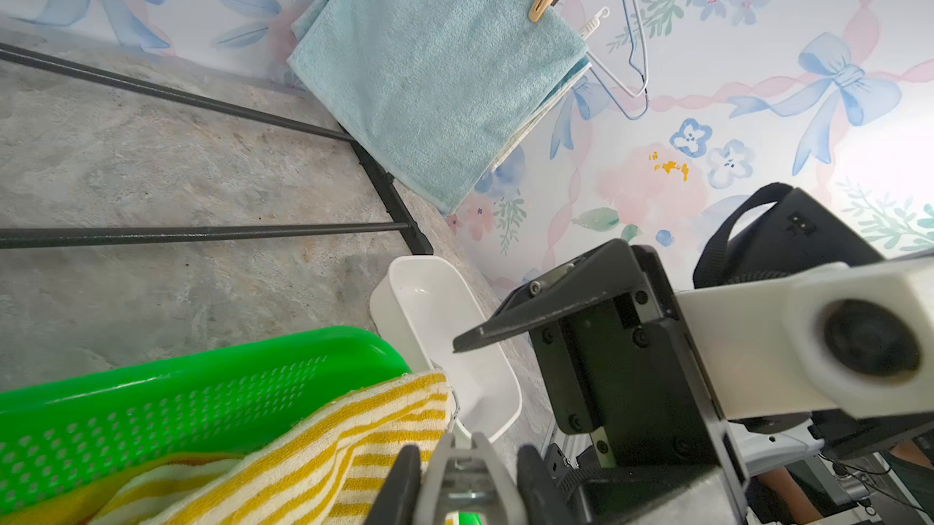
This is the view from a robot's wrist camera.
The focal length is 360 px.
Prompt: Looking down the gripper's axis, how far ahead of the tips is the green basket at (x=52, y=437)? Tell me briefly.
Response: Looks like 0.05 m.

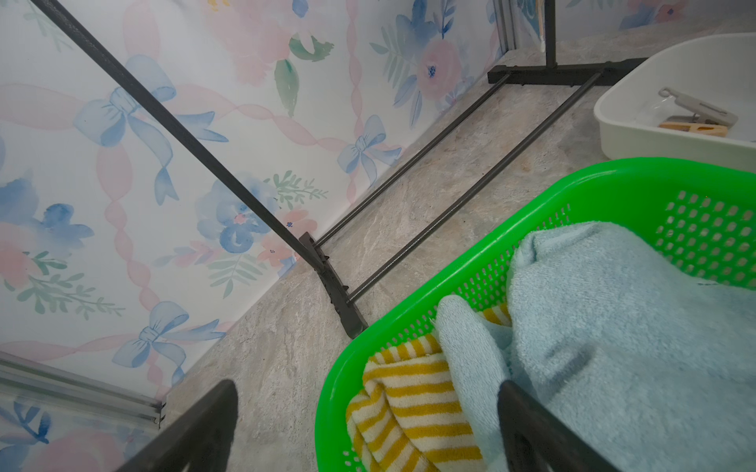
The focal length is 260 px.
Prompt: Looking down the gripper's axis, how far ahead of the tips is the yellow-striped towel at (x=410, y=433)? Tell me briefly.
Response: Looks like 0.07 m.

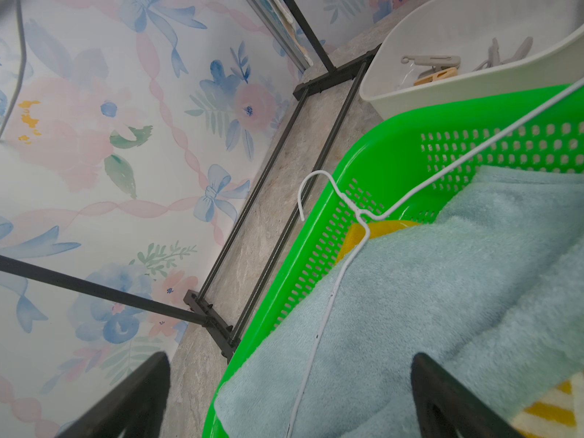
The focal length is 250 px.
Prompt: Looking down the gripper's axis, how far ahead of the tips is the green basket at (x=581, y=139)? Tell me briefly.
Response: Looks like 0.10 m.

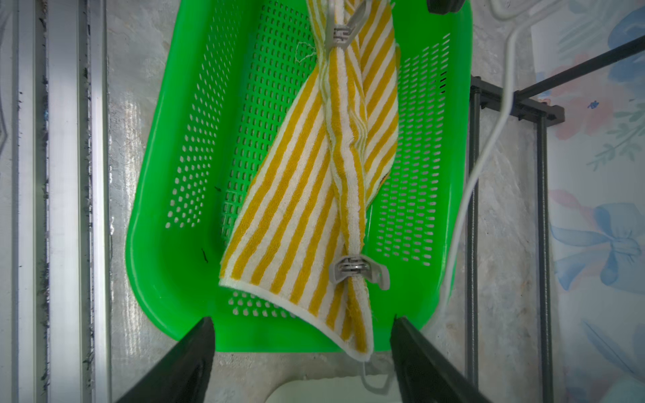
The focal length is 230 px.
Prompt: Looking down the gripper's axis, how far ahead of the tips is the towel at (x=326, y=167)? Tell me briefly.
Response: Looks like 0.14 m.

